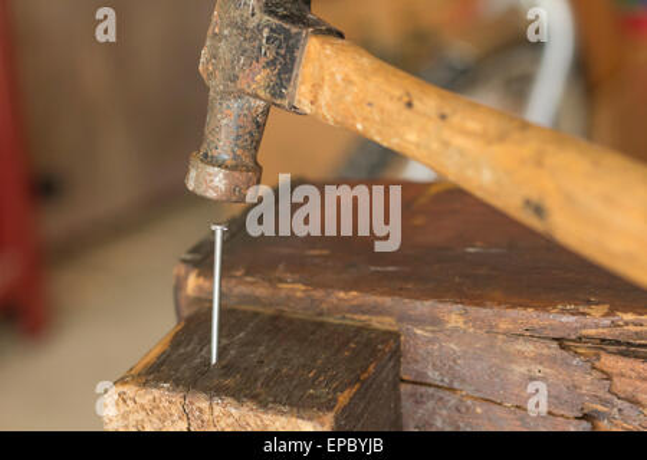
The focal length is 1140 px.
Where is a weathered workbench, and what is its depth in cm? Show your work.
Location: (444, 314)
Edges: (177, 270), (643, 348)
Span in the image = √((643 - 177)² + (348 - 270)²) = 472 px
Actual span ≈ 19.0 cm
Distance from the camera = focal length · actual span / span in the image = 1140 · 19.0 / 472 = 45.9 cm
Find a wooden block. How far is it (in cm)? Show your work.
Location: (265, 377)
Edges: (115, 385), (397, 371)
Span in the image = √((397 - 115)² + (385 - 371)²) = 282 px
Actual span ≈ 10.8 cm
Distance from the camera = focal length · actual span / span in the image = 1140 · 10.8 / 282 = 43.7 cm
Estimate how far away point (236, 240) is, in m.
0.529
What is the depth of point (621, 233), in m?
0.372
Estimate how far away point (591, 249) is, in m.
0.381
